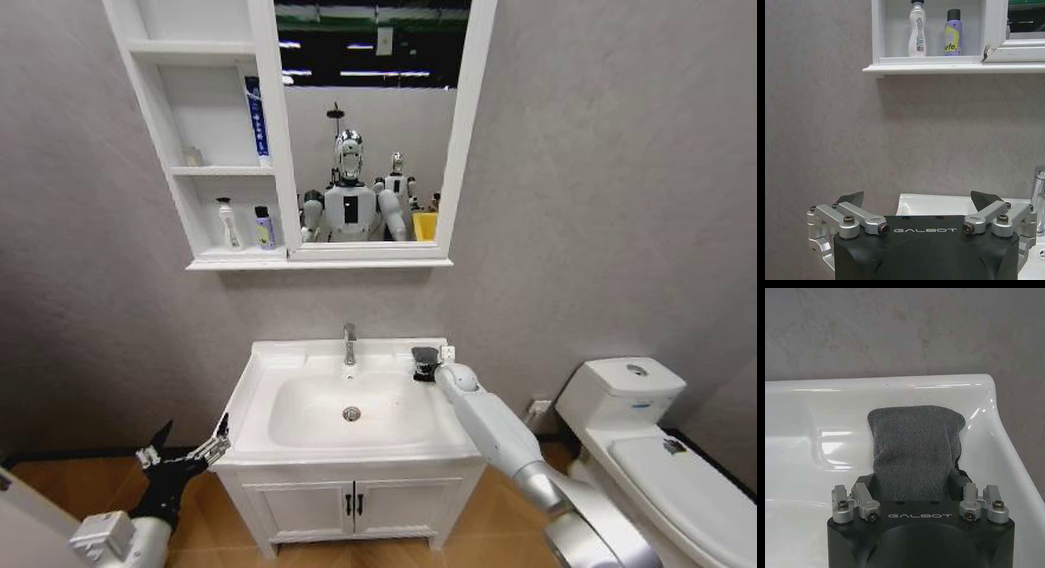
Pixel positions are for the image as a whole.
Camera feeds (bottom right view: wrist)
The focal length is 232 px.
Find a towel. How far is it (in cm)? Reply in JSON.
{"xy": [916, 437], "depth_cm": 20.3}
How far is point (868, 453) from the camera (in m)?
0.266
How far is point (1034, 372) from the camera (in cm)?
28.2
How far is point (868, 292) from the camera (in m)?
0.218
